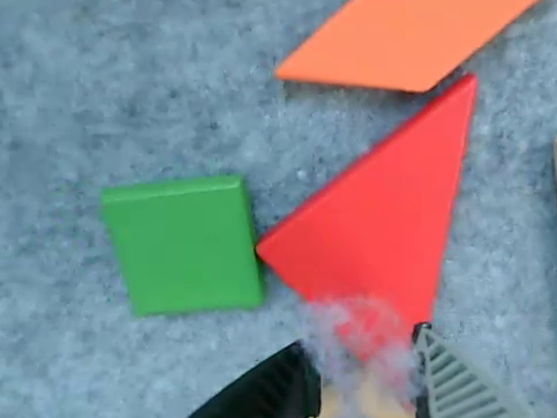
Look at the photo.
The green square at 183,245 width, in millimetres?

36

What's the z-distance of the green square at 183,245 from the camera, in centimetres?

13.1

